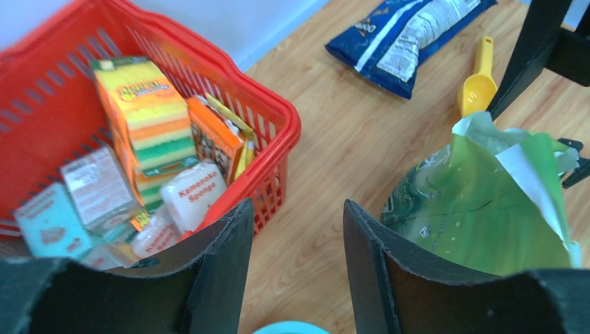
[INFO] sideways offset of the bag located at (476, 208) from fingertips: Right 15 centimeters.
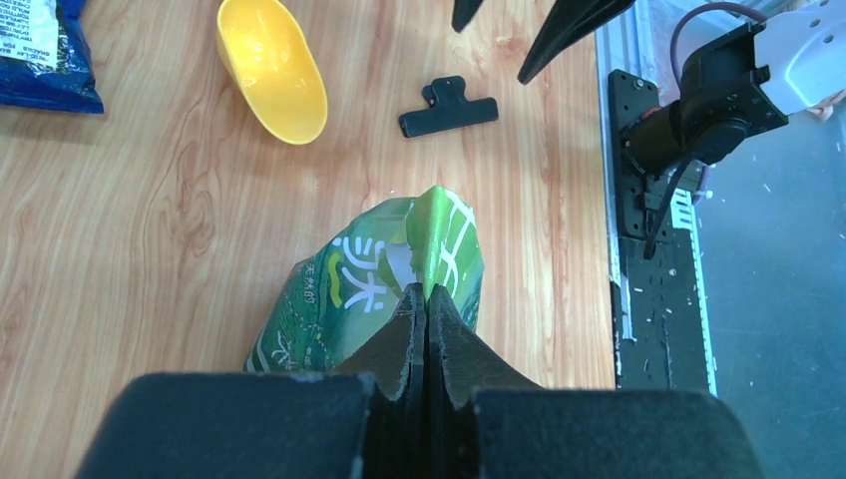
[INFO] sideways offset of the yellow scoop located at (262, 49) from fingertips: Left 12 centimeters.
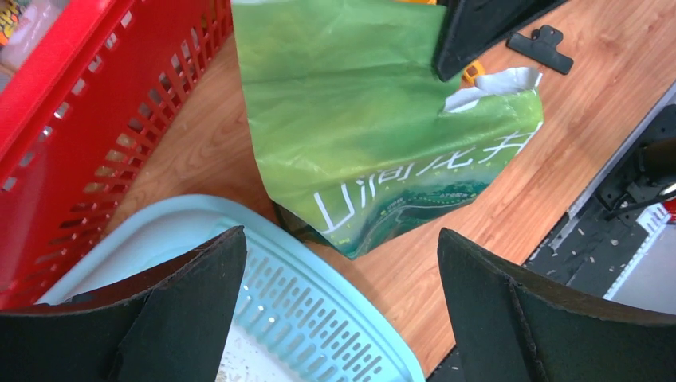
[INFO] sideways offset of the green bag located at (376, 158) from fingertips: Right 2 centimeters.
